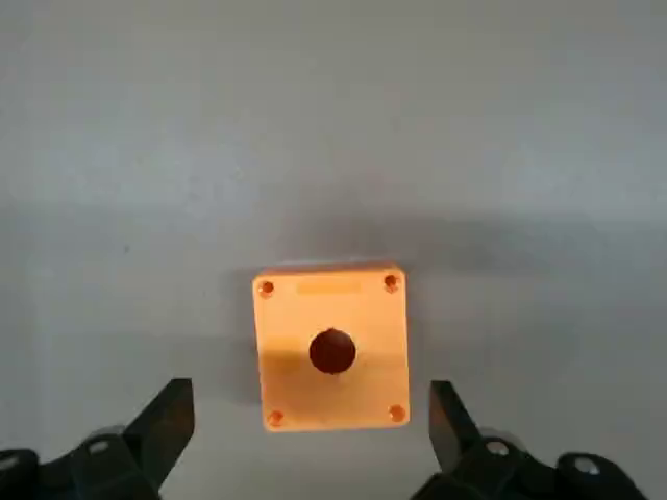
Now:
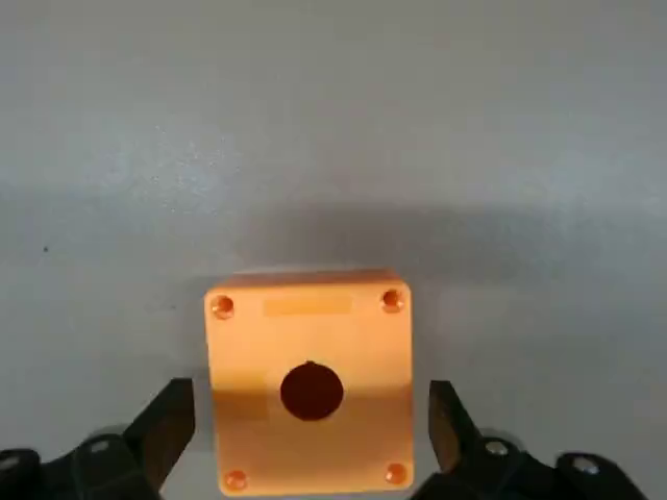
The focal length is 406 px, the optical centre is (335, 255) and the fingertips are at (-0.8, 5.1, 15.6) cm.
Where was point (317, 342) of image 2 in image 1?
[336, 314]
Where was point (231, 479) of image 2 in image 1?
[273, 418]
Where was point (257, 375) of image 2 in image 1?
[292, 339]
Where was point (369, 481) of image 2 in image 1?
[375, 420]
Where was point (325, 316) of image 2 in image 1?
[342, 294]
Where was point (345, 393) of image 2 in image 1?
[357, 351]
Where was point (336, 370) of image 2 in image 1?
[350, 334]
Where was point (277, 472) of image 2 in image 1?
[307, 412]
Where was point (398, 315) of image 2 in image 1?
[396, 292]
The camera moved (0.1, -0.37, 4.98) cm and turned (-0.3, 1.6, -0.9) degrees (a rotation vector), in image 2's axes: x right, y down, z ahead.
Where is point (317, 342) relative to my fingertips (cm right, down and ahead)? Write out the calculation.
In image 1: (336, 314)
Lens distortion: small
With the camera's turn undone = (336, 314) rotated by (0.3, -1.6, 0.9) degrees = (324, 312)
Parallax in y = 312 − 342 = -30 px
Pixels from centre = 312 − 255 = 57 px
Depth = (focal length × move down − pixels from centre × move ahead) ÷ parallax = (406 × (-0.37) − 57 × 4.98) ÷ (-30) = (-150.22 − 283.86) ÷ (-30) = -434.08 ÷ (-30) = 14.5 cm
Right of the camera = (x − centre x) × depth ÷ focal length = (317 − 335) × 14.5 ÷ 406 = -0.6 cm
Down from the camera = (y − centre y) × depth ÷ focal length = (342 − 255) × 14.5 ÷ 406 = 3.1 cm
Offset = (right, down, depth) − fingertips = (-0.6, 3.1, 14.5) − (-0.8, 5.1, 15.6) = (0.2, -2.0, -1.1) cm
Between the fingers? no
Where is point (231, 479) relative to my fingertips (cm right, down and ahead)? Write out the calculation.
In image 1: (273, 418)
Lens distortion: small
With the camera's turn undone = (273, 418) rotated by (0.3, -1.6, 0.9) degrees = (259, 415)
Parallax in y = 415 − 479 = -64 px
Pixels from centre = 415 − 255 = 160 px
Depth = (focal length × move down − pixels from centre × move ahead) ÷ parallax = (406 × (-0.37) − 160 × 4.98) ÷ (-64) = (-150.22 − 796.8) ÷ (-64) = -947.02 ÷ (-64) = 14.8 cm
Right of the camera = (x − centre x) × depth ÷ focal length = (231 − 335) × 14.8 ÷ 406 = -3.8 cm
Down from the camera = (y − centre y) × depth ÷ focal length = (479 − 255) × 14.8 ÷ 406 = 8.2 cm
Offset = (right, down, depth) − fingertips = (-3.8, 8.2, 14.8) − (-0.8, 5.1, 15.6) = (-3.0, 3.1, -0.8) cm
Between the fingers? no
